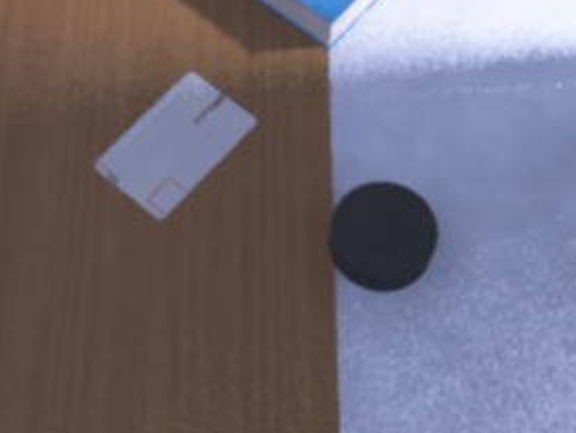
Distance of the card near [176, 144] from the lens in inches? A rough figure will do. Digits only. 26
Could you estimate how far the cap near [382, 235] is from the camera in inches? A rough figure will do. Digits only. 25
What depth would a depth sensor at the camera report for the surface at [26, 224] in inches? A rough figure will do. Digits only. 25
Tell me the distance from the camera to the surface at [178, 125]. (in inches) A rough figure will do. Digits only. 26
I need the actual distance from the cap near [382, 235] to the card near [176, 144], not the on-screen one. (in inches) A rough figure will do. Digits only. 5
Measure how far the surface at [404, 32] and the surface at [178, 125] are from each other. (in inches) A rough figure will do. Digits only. 6
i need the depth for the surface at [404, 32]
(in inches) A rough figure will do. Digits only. 28
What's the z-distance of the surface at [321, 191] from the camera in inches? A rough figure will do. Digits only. 26
